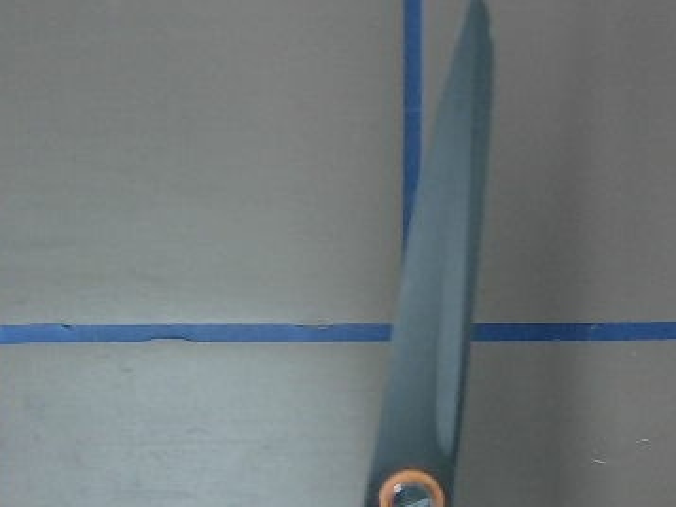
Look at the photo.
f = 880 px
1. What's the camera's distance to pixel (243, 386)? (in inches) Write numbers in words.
Nineteen inches.
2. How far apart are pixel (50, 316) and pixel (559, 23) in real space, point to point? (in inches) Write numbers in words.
Thirteen inches.
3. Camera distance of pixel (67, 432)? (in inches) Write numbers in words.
Nineteen inches.
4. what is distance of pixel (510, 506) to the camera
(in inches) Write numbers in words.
Nineteen inches.
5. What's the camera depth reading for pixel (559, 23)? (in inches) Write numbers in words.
Nineteen inches.
